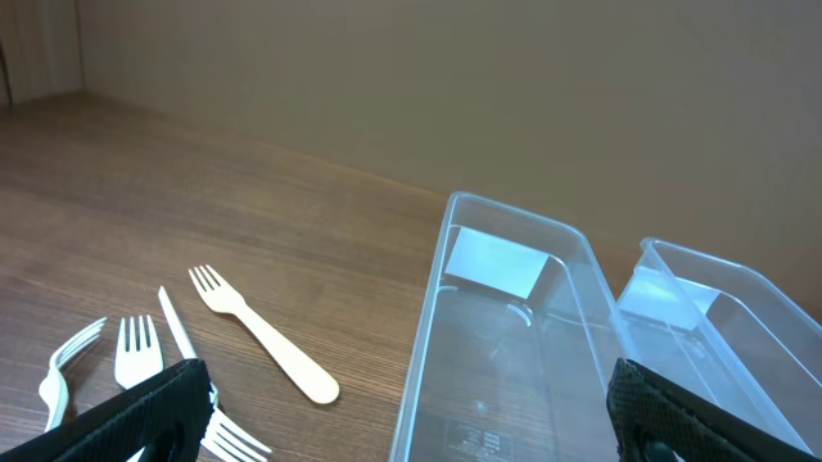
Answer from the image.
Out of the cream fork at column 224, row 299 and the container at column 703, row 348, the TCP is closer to the cream fork.
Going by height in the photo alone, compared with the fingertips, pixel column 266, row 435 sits lower.
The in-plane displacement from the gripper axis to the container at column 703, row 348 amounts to 24.5 cm to the right and 16.8 cm down.
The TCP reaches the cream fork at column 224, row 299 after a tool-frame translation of 14.9 cm to the left, 12.1 cm down and 20.1 cm forward.
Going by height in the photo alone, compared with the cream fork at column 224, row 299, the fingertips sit lower.
